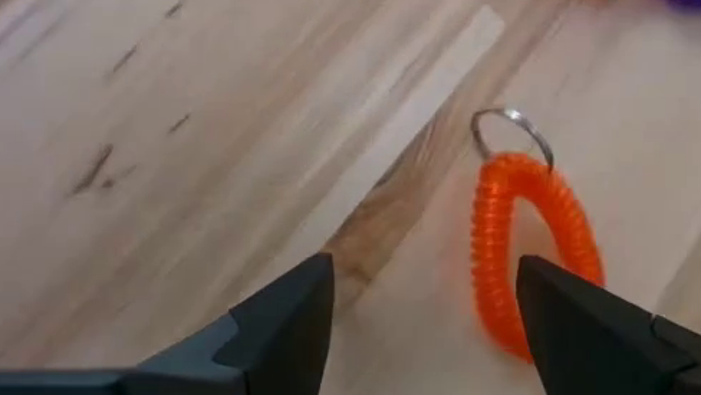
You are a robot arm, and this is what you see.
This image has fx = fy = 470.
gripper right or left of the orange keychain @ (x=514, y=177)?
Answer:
left
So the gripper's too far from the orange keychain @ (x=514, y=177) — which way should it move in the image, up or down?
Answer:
up
